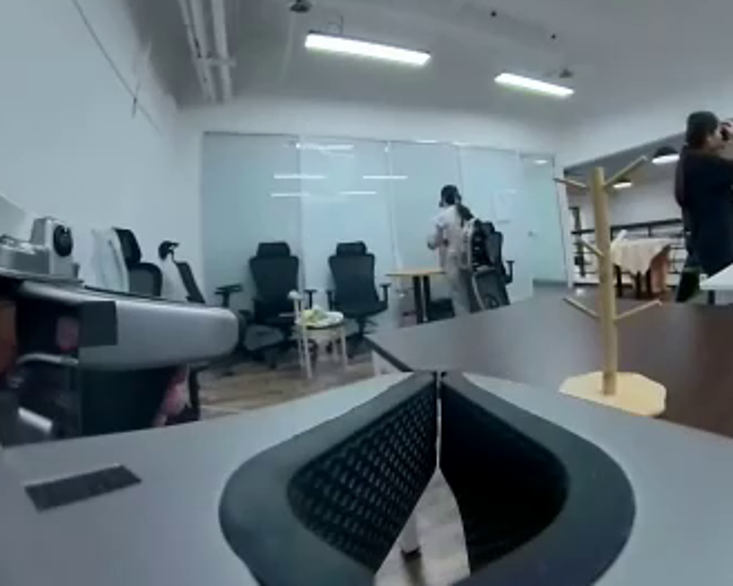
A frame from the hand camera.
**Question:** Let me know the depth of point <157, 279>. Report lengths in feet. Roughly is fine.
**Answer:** The depth is 5 feet.

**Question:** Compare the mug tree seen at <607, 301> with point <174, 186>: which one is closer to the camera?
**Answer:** the mug tree seen at <607, 301>

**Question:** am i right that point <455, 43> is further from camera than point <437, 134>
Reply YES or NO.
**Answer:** NO

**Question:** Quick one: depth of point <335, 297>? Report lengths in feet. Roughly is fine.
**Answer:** Close to 12 feet.

